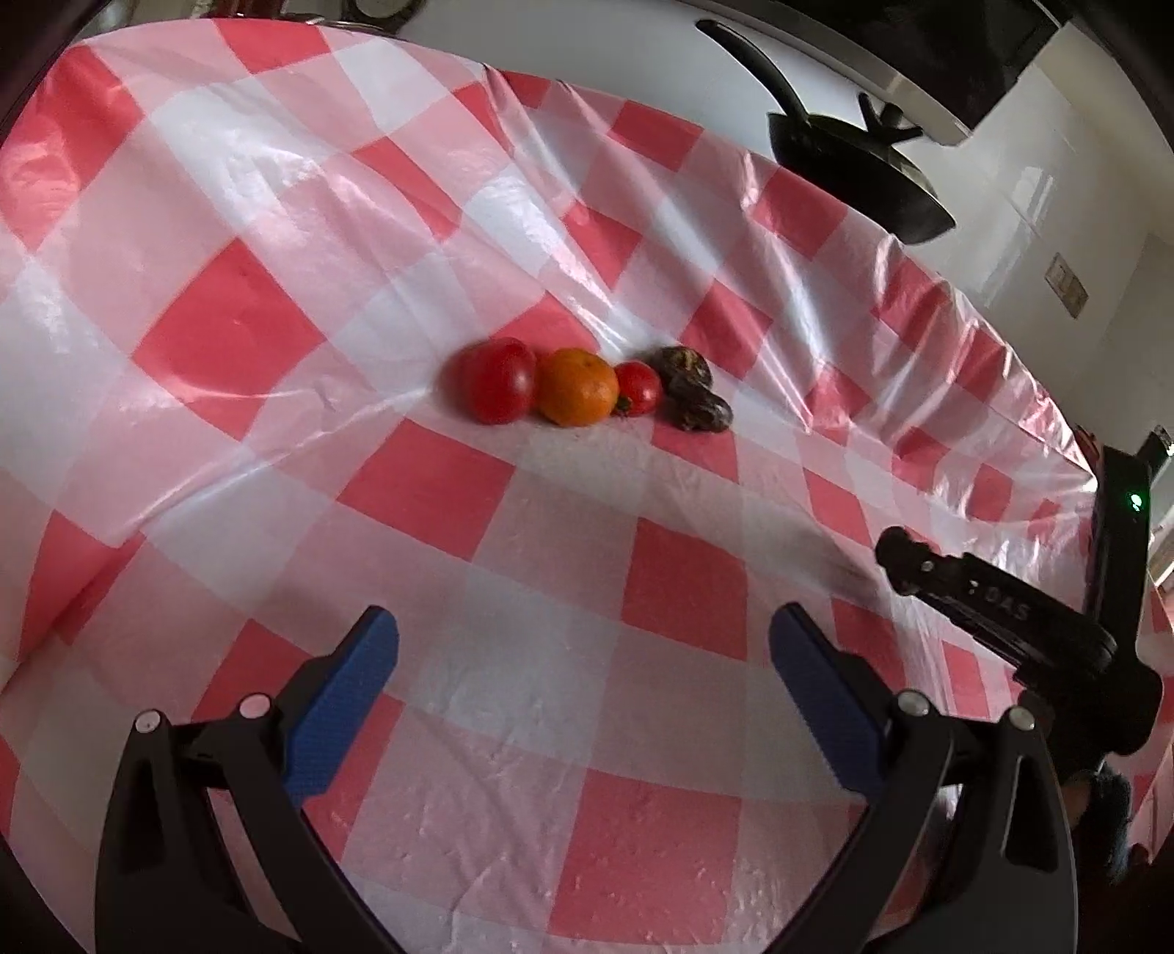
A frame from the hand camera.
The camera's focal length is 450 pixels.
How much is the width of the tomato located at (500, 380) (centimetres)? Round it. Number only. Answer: 3
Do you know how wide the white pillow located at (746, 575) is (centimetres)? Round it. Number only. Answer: not in the image
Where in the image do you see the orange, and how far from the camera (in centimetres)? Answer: (578, 387), 21 cm
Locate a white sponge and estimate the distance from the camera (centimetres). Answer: no white sponge in view
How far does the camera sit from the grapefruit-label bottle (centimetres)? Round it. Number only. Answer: not visible
